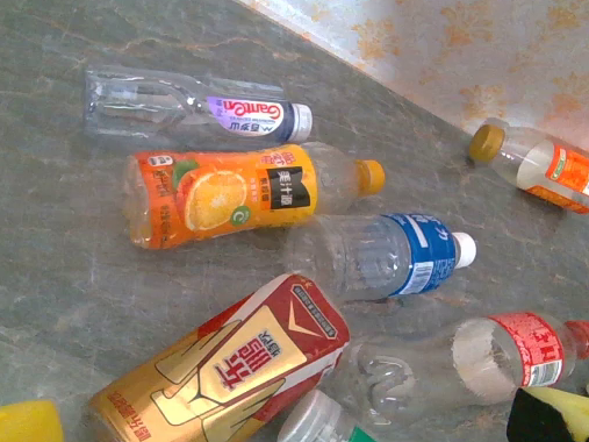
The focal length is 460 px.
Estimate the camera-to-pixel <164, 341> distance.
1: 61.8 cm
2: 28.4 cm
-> 2
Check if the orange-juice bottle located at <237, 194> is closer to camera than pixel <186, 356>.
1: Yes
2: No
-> 2
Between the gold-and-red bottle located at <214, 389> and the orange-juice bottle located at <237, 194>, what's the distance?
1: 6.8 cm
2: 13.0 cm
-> 2
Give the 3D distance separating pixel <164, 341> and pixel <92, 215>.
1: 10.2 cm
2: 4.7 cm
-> 1
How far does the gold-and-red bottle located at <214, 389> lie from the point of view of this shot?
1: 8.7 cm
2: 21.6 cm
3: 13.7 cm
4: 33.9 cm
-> 2
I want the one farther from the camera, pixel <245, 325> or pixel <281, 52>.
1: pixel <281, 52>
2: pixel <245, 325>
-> 1
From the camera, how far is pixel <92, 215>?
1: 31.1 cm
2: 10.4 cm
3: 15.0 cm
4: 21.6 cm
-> 1
